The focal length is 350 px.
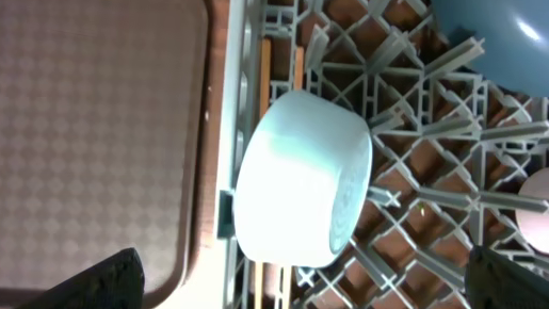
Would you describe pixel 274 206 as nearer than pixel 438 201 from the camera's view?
Yes

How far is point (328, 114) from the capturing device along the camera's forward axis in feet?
0.658

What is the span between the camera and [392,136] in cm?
30.0

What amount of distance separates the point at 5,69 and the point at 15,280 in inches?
7.31

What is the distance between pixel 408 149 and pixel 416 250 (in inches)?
3.47

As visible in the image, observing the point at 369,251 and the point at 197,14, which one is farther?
the point at 197,14

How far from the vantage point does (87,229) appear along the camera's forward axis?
313 millimetres

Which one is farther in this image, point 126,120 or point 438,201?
point 126,120

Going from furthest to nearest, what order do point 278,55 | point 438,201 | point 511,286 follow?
point 278,55 > point 438,201 > point 511,286

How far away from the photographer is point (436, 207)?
0.963ft

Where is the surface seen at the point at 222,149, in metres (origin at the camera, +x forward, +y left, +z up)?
(0.213, 0.031, 0.003)

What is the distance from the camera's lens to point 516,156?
293mm

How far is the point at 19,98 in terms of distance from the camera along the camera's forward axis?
0.319 meters

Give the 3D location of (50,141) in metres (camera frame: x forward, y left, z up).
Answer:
(0.317, 0.197, 0.012)

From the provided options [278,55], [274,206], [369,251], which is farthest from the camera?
[278,55]

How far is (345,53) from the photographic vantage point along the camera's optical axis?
0.990 ft

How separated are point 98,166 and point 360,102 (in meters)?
0.238

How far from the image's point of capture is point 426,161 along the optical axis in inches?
11.97

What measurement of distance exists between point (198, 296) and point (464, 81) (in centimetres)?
30.5

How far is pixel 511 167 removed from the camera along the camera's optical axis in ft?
0.952

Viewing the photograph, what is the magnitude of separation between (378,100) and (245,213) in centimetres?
17.1

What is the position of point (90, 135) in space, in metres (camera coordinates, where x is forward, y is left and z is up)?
(0.316, 0.163, 0.017)

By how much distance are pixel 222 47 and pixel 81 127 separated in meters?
0.144
